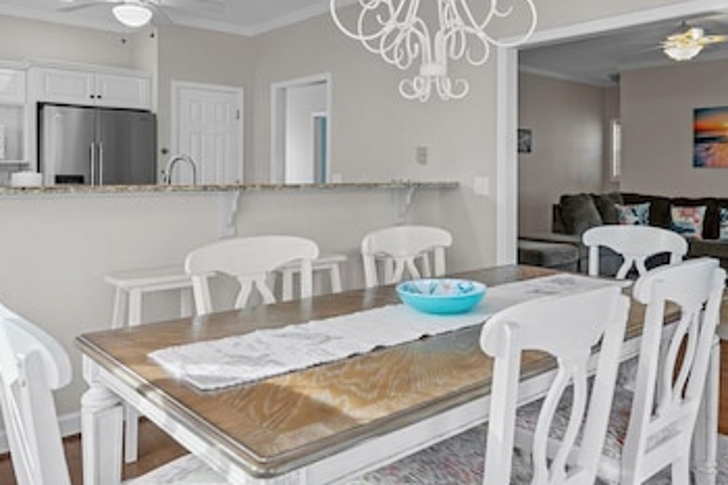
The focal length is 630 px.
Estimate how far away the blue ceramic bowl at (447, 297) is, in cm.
201.3
